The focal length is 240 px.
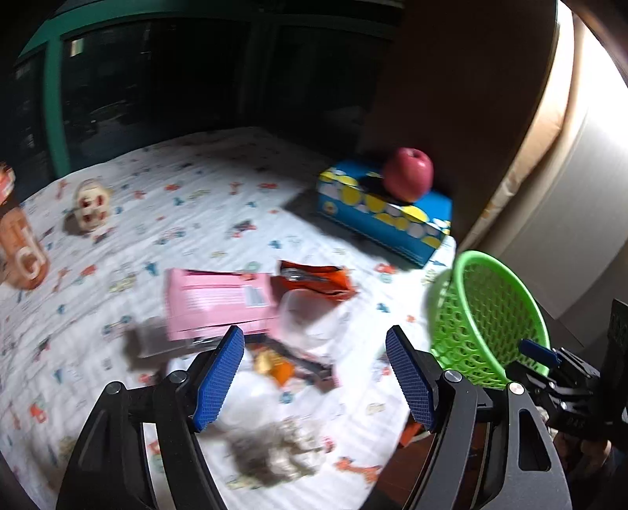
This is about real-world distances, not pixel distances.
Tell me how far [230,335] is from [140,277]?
0.848 feet

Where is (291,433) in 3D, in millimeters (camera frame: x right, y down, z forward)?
(-17, 125, 150)

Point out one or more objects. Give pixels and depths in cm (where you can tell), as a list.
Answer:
- orange bottle (20, 243)
- pink packet (220, 302): 19.8 cm
- clear plastic cup (310, 319)
- green mesh basket (490, 314)
- blue tissue box (384, 215): 35.6 cm
- orange wrapper (318, 280): 24.9 cm

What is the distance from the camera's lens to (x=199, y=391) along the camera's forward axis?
6.8 centimetres

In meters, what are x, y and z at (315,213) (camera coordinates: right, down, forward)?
(0.005, -0.098, 0.436)

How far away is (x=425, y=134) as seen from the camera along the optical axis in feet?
1.259

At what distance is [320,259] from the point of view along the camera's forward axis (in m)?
0.361

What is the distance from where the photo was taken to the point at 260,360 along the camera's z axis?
217 millimetres

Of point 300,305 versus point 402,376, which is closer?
point 402,376

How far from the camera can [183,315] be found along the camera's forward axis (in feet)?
0.563

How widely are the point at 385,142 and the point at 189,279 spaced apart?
0.452m

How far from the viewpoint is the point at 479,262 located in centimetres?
37.4

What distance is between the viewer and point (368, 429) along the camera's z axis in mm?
203

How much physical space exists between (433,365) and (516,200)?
0.900 metres

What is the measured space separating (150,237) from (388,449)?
42.9 centimetres

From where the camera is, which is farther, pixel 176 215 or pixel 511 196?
pixel 511 196

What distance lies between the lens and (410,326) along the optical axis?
30.1cm

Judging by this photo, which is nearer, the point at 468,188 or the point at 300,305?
the point at 300,305
